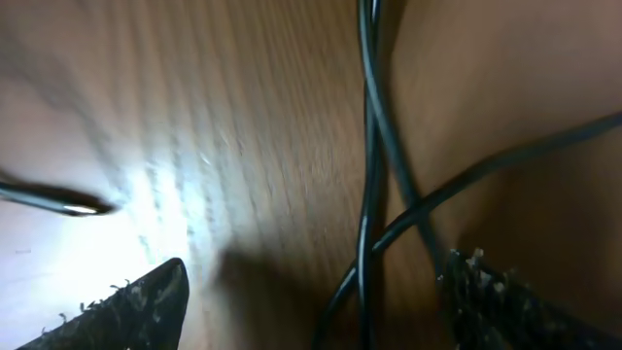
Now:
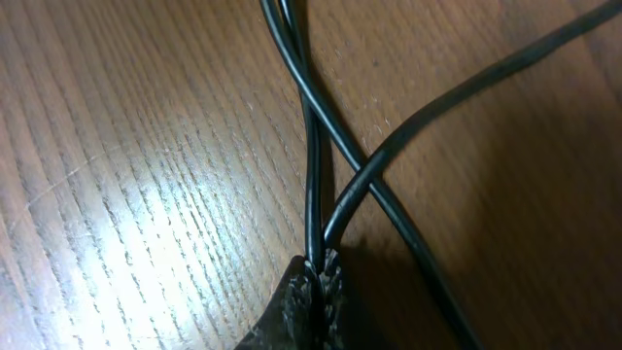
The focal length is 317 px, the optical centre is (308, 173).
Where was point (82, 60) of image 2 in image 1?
[252, 58]
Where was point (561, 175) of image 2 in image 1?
out of view
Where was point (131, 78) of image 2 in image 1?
[296, 85]
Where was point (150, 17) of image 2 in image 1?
[323, 33]
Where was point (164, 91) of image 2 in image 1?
[325, 105]
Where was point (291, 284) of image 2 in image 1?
on the gripper
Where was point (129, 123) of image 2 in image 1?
[287, 127]
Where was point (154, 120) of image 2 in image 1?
[311, 128]
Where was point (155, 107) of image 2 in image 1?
[314, 117]
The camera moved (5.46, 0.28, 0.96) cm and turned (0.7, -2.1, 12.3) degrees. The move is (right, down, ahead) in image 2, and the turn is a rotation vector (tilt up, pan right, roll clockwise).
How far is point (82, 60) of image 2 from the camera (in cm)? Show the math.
Same point in image 1: (252, 58)
Lens distortion: small
Corrected for the turn = (252, 58) rotated by (-0.7, 2.1, -12.3) degrees = (242, 76)
Shift in x = 242 - 82 = 160 px
Pixels from centre = 242 - 308 = -66 px
Depth = (focal length × move right - pixels from centre × move ahead) / shift = (317 × 5.46 - (-66) × 0.96) / 160 = (1730.82 - (-63.36)) / 160 = 1794.18 / 160 = 11.2 cm
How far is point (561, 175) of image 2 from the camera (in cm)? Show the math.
Same point in image 1: out of view, so can't triangulate
Depth by eye ≈ 9.8 cm
